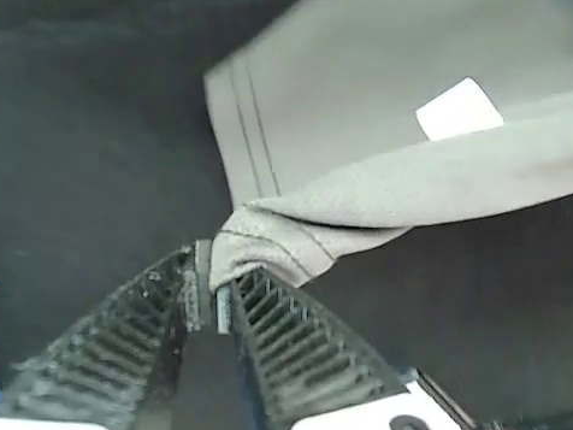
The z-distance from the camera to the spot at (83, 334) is 4 in.
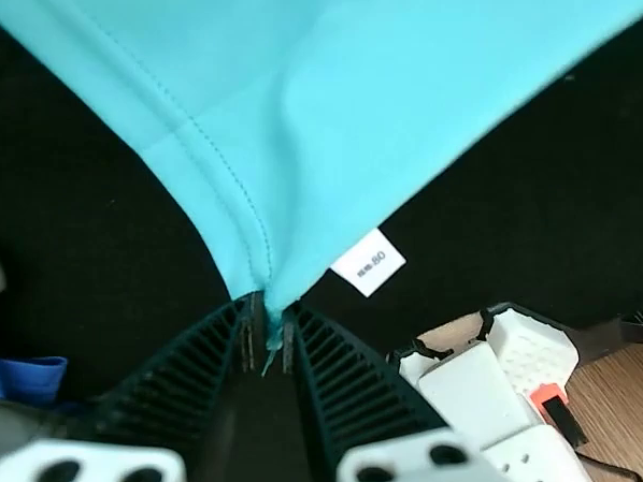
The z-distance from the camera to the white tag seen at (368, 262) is 9 in.
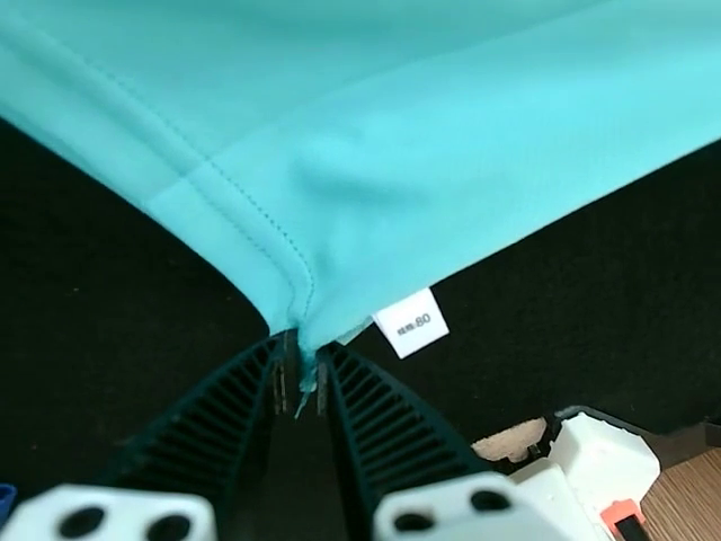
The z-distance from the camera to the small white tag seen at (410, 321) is 7 in.
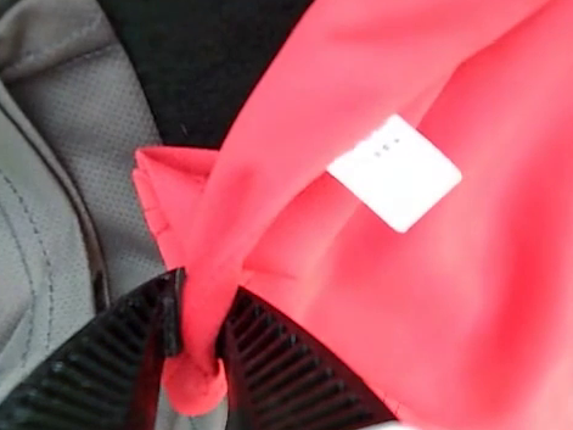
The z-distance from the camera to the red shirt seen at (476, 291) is 6 in.
